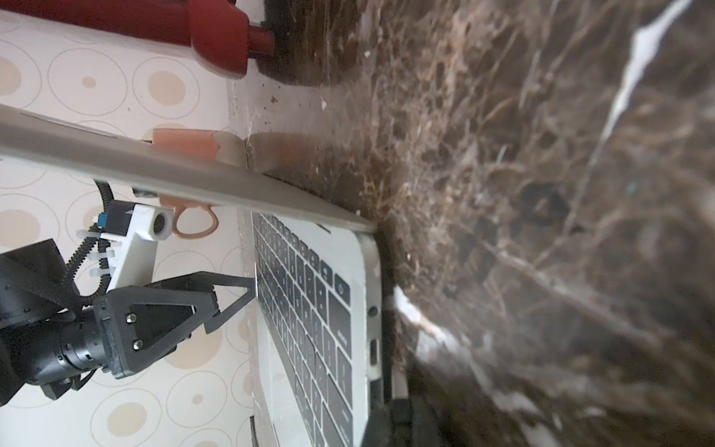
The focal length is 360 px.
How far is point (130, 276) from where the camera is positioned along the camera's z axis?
37.7 cm

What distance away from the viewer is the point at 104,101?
2.210 ft

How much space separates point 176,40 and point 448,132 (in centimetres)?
16.5

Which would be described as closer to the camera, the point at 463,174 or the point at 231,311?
the point at 463,174

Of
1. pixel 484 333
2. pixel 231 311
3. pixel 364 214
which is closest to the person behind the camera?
pixel 484 333

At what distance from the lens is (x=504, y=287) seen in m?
0.07

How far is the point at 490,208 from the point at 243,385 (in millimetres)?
811

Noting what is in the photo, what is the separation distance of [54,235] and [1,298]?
36.2 centimetres

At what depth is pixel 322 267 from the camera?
149mm

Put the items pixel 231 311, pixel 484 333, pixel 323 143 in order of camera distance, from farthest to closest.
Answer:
1. pixel 231 311
2. pixel 323 143
3. pixel 484 333

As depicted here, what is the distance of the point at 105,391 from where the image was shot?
69.0cm

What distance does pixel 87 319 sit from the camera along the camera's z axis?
36.9 centimetres

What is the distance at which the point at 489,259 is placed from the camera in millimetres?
70

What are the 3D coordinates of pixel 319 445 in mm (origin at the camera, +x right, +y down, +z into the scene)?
(-18, 104, 182)

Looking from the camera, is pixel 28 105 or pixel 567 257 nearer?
pixel 567 257

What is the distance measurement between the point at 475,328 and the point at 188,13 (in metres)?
0.18

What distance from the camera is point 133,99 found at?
0.69 metres

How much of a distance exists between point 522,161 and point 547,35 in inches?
0.75

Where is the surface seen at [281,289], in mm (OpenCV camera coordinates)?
(-49, 41, 246)

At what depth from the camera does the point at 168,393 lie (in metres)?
0.72

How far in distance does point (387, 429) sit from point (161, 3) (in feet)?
0.62

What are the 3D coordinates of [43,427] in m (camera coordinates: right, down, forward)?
(-0.512, 0.314, 0.662)
